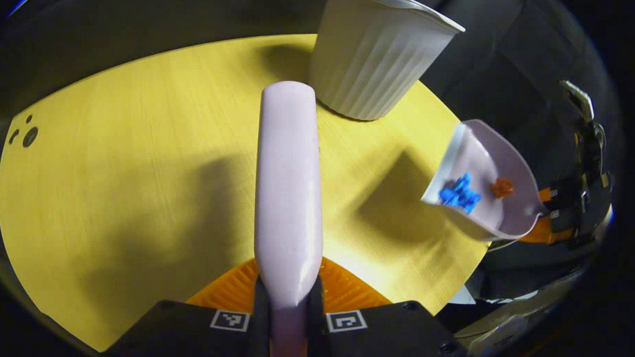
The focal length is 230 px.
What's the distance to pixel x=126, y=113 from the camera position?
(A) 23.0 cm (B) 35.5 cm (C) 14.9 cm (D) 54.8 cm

A

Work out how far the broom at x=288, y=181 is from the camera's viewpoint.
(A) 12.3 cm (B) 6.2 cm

A

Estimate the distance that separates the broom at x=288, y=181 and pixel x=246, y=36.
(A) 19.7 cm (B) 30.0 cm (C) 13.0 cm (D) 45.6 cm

D

